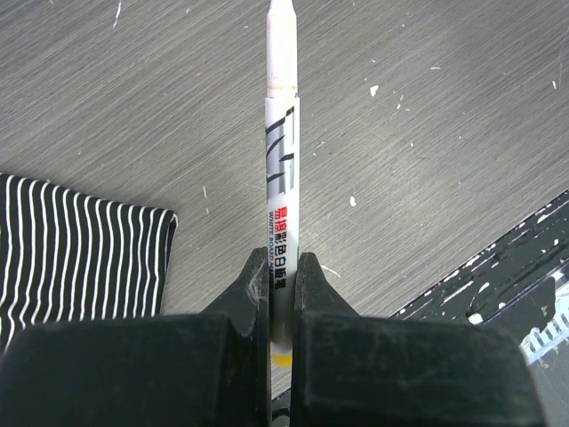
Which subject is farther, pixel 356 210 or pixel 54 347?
pixel 356 210

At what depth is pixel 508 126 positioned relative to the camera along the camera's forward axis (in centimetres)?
34.0

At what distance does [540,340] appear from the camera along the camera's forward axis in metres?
0.352

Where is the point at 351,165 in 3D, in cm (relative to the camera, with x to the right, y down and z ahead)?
(6.3, -4.7, 32.9)

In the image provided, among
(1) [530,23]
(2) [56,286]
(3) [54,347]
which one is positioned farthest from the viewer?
(1) [530,23]

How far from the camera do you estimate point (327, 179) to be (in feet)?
1.075

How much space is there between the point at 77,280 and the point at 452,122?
14.80 inches

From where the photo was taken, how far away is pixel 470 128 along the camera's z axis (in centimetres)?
33.7

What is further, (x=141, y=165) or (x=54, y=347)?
(x=141, y=165)

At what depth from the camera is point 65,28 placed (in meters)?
0.301

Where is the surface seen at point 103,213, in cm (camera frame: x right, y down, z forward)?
(-15.5, -0.2, 29.7)

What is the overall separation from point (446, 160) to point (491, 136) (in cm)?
5.2

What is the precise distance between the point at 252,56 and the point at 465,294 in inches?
12.10

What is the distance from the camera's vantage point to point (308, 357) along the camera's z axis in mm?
36

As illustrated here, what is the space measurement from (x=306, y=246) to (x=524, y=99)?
26.1 centimetres

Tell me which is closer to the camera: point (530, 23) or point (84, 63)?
point (84, 63)

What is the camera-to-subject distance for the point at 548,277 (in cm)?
34.9

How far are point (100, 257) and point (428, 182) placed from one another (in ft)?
1.019

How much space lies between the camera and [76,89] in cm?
30.4

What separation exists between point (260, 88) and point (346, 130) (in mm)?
88

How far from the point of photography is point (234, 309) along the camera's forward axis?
83mm

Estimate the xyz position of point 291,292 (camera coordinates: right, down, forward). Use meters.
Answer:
(0.002, 0.026, 0.117)

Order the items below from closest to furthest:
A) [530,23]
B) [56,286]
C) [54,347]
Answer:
[54,347] < [56,286] < [530,23]
